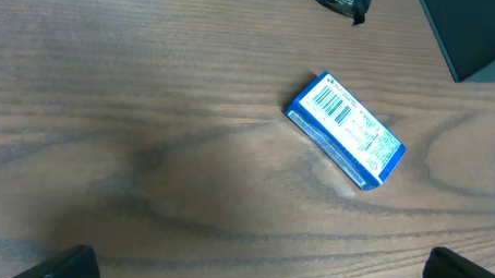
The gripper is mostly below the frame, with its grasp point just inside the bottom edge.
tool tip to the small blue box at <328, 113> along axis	0.139 metres
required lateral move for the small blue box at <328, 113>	right
